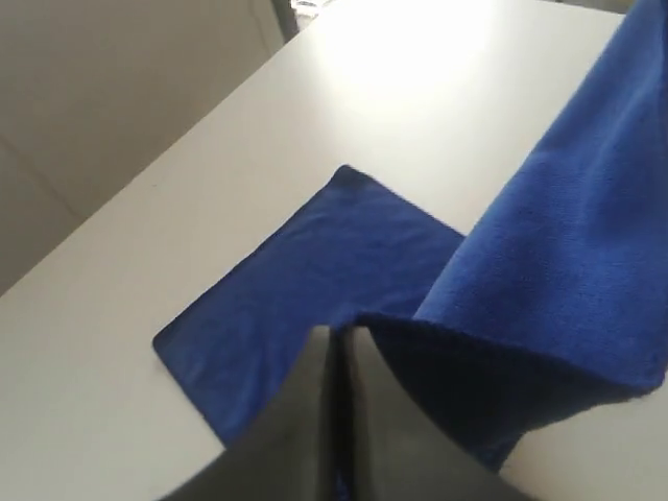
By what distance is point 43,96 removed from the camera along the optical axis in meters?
0.854

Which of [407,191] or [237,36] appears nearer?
[407,191]

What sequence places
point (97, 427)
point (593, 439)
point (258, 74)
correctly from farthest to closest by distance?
point (258, 74), point (97, 427), point (593, 439)

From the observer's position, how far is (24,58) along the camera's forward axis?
0.814m

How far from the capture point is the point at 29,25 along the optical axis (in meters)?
0.804

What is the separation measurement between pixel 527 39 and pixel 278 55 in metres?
0.388

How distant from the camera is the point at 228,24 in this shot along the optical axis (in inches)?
45.82

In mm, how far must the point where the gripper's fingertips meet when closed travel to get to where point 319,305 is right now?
389

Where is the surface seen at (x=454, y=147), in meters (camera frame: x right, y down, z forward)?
(0.145, -0.094, 0.609)

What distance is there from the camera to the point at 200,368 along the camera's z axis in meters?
0.496

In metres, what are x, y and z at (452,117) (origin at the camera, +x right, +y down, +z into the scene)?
(0.151, -0.138, 0.645)

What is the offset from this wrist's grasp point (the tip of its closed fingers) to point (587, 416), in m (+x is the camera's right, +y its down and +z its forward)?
(0.191, 0.111, 0.272)

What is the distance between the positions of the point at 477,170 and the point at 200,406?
1.234 feet

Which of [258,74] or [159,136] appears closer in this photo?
[258,74]

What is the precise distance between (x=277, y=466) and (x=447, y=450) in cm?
2.3

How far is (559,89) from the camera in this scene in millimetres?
630

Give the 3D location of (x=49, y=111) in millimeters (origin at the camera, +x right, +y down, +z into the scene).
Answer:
(-474, -195, 871)

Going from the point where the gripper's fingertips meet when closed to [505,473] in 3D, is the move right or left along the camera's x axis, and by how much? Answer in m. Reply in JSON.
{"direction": "right", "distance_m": 0.126}

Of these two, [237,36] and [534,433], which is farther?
[237,36]

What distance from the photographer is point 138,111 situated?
1.021 meters

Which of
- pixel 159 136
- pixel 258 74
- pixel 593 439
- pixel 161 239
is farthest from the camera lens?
pixel 159 136

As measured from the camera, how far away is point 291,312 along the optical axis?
50.9 cm

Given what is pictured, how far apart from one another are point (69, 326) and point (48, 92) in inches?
18.49

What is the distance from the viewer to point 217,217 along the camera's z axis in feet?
2.074

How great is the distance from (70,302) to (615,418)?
0.563 m

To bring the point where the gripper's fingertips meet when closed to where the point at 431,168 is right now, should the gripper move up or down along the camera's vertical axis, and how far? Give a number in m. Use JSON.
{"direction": "up", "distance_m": 0.100}

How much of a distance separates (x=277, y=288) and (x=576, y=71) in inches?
17.98
